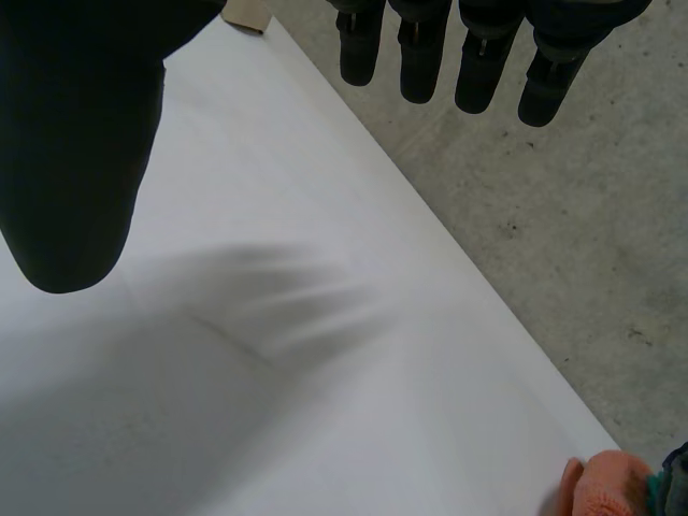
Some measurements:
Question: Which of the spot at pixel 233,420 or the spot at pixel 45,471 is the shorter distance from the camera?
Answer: the spot at pixel 45,471

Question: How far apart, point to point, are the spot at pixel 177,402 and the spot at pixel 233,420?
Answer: 0.024 m

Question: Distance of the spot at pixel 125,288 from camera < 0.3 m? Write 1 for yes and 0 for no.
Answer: 1

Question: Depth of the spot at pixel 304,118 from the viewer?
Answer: 0.490 m

